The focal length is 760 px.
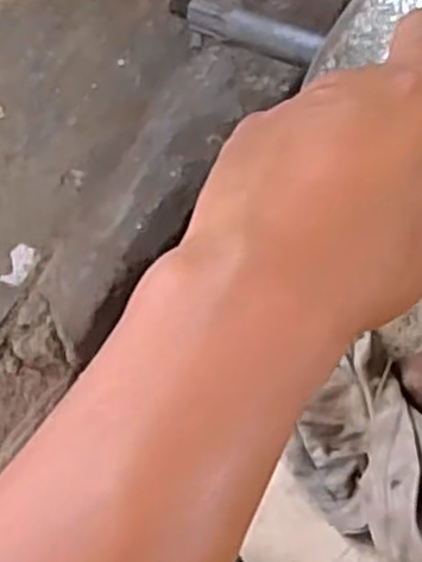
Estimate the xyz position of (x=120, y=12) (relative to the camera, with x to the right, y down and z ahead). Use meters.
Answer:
(-0.086, -0.257, 0.724)

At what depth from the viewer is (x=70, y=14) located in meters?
0.726

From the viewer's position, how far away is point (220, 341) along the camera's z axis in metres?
0.180

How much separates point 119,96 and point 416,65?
50.2 cm

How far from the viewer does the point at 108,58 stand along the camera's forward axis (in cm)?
71.2

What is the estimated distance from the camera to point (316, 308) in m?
0.188

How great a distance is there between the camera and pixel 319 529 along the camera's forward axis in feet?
2.003

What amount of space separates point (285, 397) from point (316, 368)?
1.1 cm

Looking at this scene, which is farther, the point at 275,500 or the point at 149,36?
the point at 149,36

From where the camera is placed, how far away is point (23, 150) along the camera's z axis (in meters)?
0.695

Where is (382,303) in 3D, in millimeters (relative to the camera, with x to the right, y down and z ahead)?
(45, 6, 200)

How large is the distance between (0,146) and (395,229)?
562 millimetres

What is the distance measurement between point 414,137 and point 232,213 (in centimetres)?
5.7

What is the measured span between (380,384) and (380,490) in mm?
81

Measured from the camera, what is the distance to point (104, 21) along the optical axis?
28.38 inches

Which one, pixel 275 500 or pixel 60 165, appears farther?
pixel 60 165

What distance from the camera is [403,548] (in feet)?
1.813

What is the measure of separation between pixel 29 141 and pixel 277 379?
1.853ft

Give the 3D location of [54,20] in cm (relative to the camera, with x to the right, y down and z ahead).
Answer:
(-14.9, -24.9, 72.6)

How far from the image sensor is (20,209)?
0.682 meters
